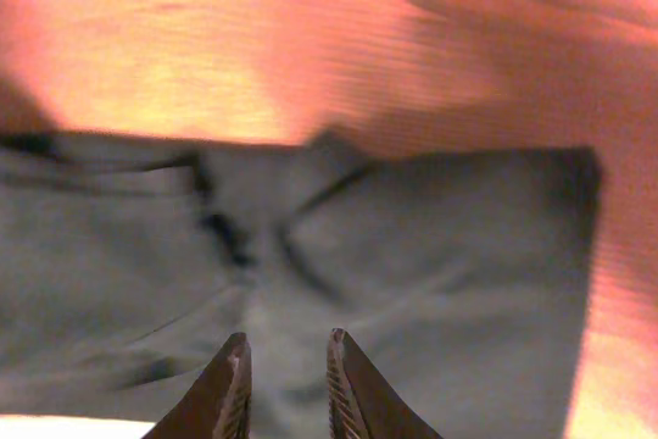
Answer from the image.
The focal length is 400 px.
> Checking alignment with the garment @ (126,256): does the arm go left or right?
left
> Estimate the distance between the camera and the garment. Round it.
23 centimeters
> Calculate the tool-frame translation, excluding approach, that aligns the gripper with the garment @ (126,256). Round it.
left: 10 centimeters, down: 5 centimeters
